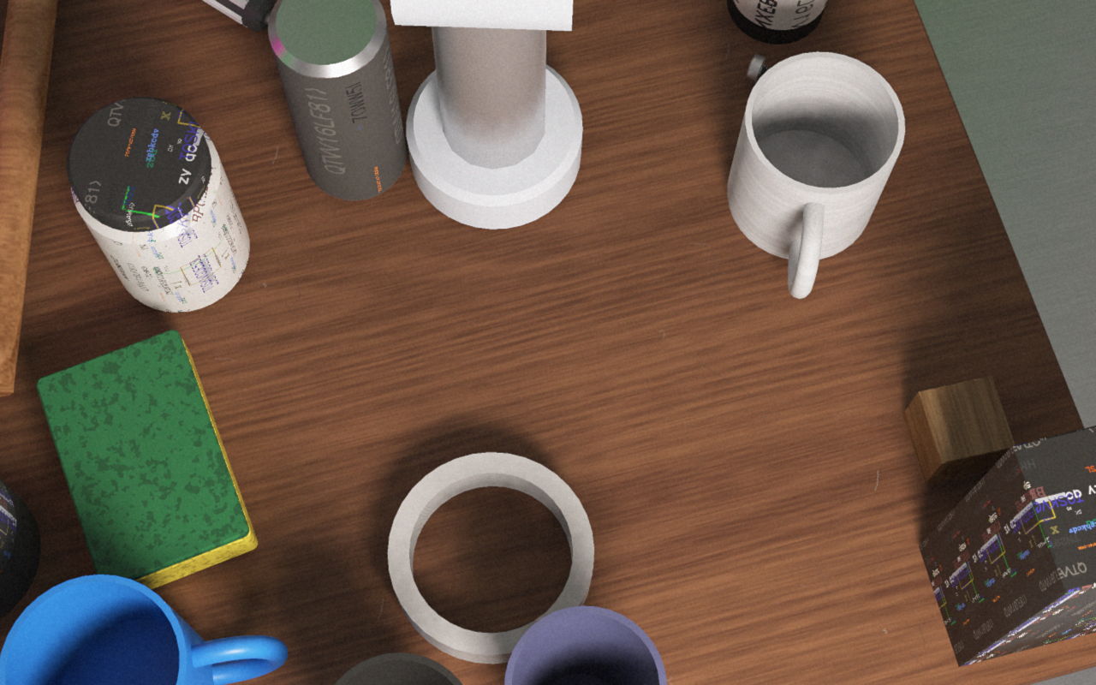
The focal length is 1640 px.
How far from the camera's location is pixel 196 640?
2.366 feet

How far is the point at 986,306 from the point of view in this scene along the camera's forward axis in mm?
831

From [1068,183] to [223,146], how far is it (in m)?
0.984

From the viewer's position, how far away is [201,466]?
766mm

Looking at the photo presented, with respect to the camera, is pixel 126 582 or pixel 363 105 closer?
pixel 126 582

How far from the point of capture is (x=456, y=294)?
832 millimetres

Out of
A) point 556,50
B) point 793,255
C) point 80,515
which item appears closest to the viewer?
point 80,515

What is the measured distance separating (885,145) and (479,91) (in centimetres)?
20.8

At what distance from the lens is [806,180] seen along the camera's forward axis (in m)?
0.851

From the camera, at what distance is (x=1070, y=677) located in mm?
1412

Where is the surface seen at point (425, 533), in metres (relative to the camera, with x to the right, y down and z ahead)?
(-0.059, 0.091, 0.788)

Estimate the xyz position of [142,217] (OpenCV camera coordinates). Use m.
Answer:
(-0.179, -0.055, 0.726)

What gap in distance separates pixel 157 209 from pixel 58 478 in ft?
0.514

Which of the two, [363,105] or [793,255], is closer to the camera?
[363,105]

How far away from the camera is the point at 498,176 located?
0.816 meters

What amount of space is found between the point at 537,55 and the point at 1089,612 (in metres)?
0.340

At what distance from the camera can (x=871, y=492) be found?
797 millimetres
